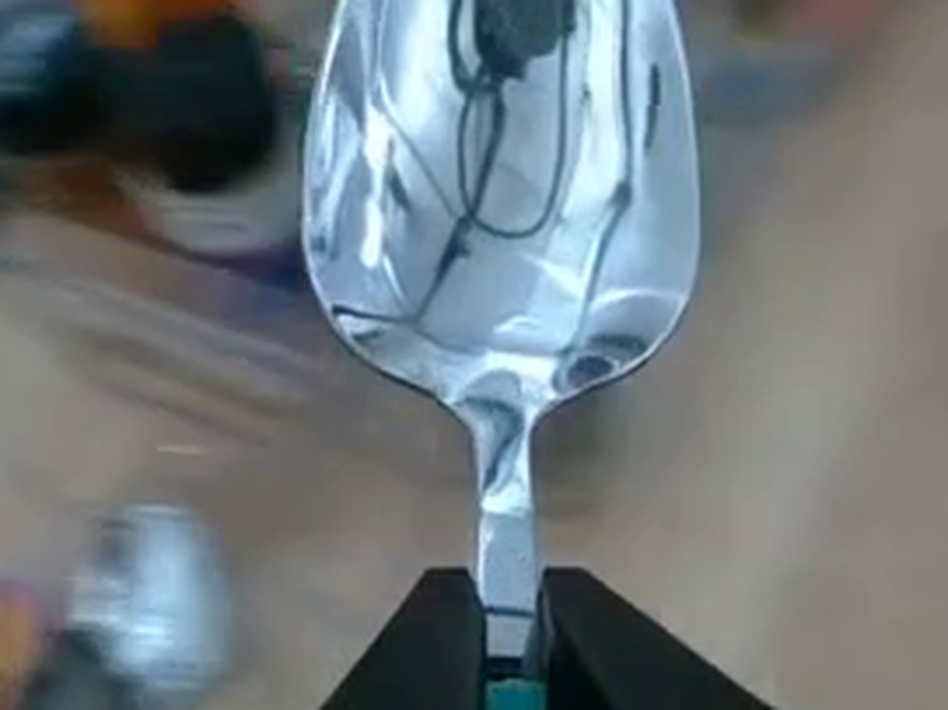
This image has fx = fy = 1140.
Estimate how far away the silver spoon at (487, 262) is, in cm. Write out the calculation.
Actual size ≈ 3.9 cm
Edges: (309, 262), (697, 262)
Apparent size = 697 − 309 = 388 px
Depth = focal length × actual size ÷ apparent size = 1140 × 3.9 ÷ 388 = 11.5 cm
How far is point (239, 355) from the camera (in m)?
0.370
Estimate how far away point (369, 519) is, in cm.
32.9
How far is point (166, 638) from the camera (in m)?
0.298
